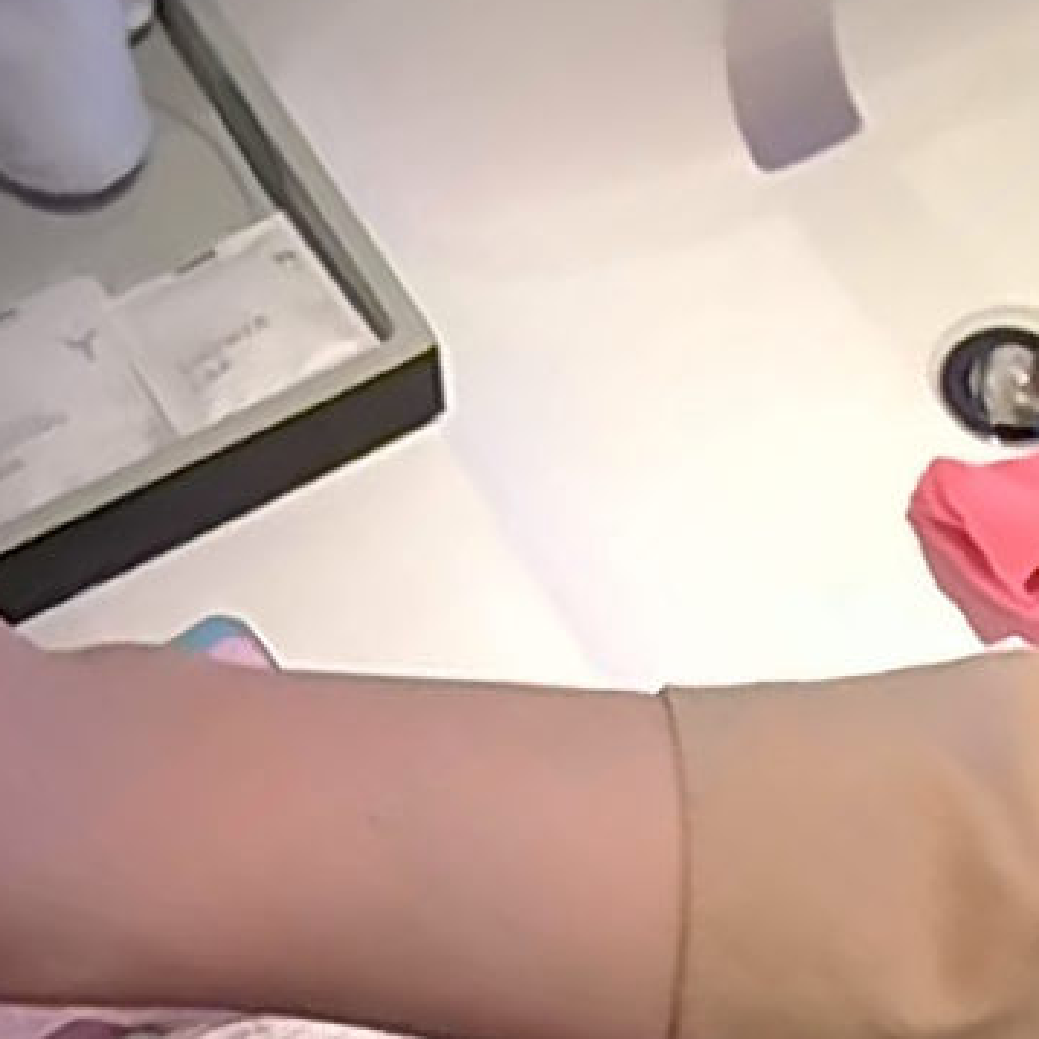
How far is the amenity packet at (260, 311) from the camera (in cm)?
63.0
